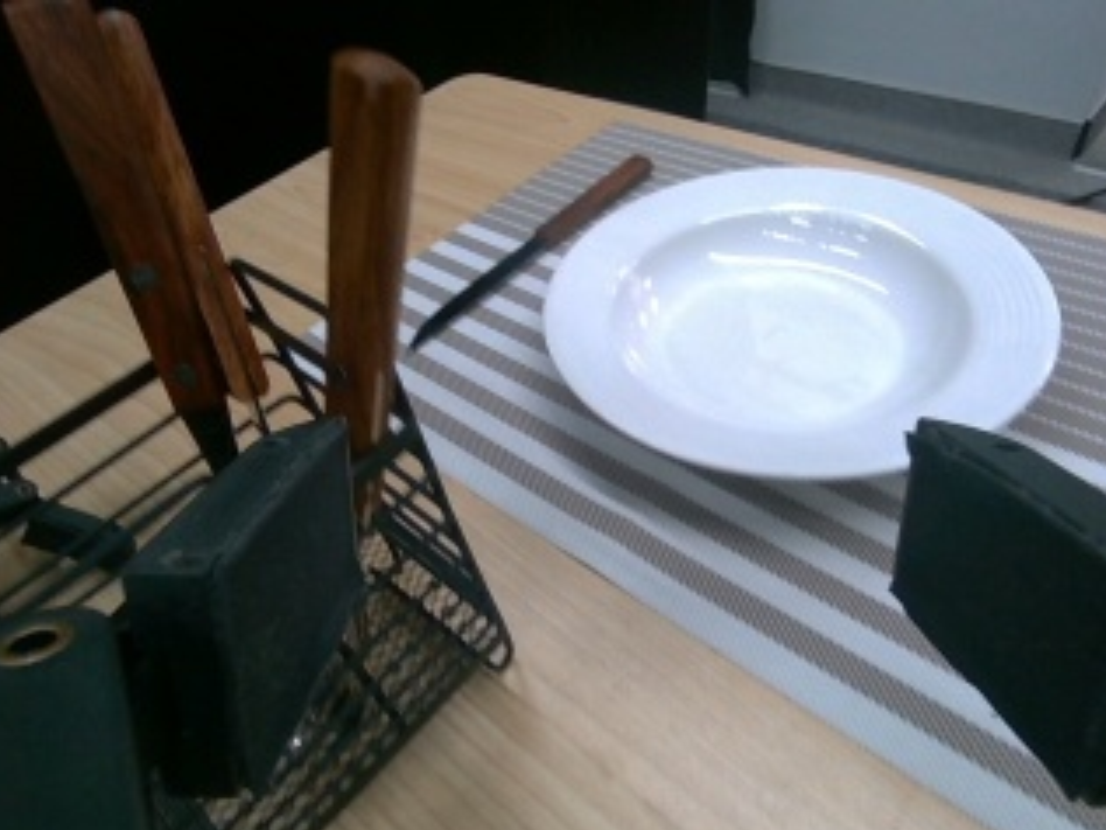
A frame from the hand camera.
Okay, and how long is the wooden-handled utensil @ (376, 89), in cm?
Answer: 7.9 cm
closer one? the knife @ (628, 173) / the glossy white round plate @ (792, 306)
Answer: the glossy white round plate
How wide is the wooden-handled utensil @ (376, 89) where the fingers would close on it, in cm?
Answer: 1.4 cm
Distance of the knife @ (628, 173) relative to the glossy white round plate @ (792, 306), in cm?
Answer: 16.1 cm
